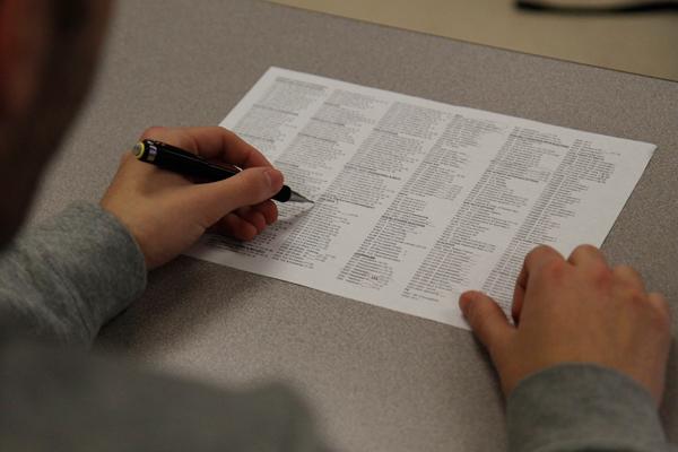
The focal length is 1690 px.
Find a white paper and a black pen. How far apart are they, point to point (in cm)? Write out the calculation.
White paper: pixel (418, 193), depth ≈ 102.7 cm
Black pen: pixel (198, 165), depth ≈ 100.7 cm
Gap across the image ≈ 13.3 cm
Depth gap = 102.7 - 100.7 = 2.0 cm
Distance = √(gap across the image² + depth gap²) = √(13.3² + 2.0²) = 13.4 cm
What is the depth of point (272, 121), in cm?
110.1
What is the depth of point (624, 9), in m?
1.22
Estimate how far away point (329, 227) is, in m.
1.00
